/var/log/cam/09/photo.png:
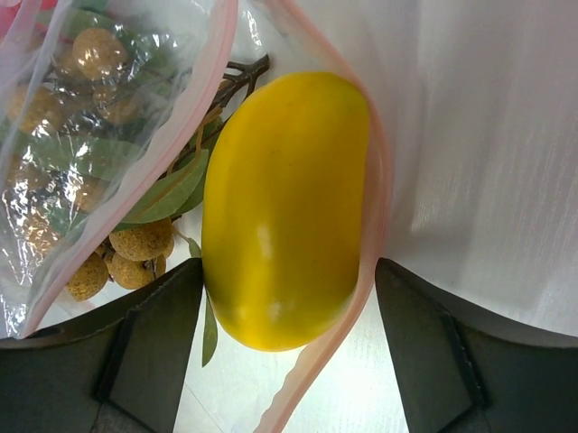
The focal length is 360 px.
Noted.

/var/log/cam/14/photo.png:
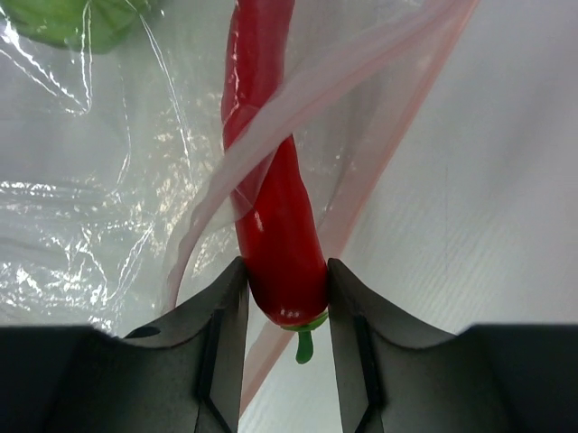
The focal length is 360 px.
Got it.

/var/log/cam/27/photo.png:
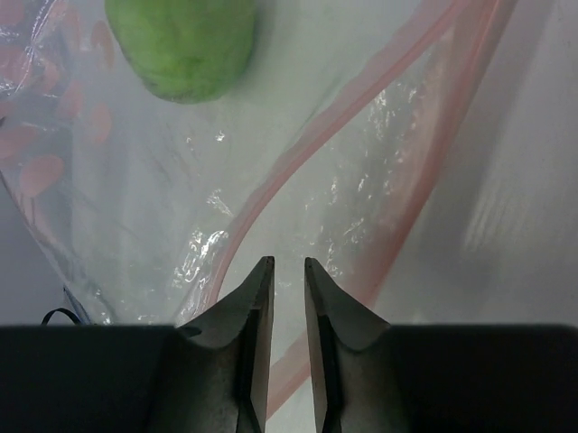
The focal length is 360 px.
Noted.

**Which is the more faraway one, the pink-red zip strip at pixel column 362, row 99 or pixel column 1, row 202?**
Pixel column 1, row 202

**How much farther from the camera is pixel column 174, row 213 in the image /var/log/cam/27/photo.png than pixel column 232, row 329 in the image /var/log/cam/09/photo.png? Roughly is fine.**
15 cm

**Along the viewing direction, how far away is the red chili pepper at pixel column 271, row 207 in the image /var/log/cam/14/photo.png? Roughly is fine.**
Approx. 13 cm

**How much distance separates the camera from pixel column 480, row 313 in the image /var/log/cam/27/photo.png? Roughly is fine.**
Approx. 12 cm

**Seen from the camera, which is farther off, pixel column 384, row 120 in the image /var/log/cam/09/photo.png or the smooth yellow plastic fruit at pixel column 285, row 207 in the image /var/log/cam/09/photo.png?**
Pixel column 384, row 120 in the image /var/log/cam/09/photo.png

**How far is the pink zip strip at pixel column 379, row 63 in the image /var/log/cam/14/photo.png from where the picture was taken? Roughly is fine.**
Approx. 16 cm

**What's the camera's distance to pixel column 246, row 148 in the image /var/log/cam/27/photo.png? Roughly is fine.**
Approx. 21 cm

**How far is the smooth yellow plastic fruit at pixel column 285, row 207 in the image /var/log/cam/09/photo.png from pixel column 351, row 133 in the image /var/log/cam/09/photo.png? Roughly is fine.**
Approx. 3 cm

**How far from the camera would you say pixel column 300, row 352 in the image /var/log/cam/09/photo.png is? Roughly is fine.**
Approx. 21 cm

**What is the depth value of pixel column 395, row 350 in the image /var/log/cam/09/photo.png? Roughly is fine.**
Approx. 12 cm

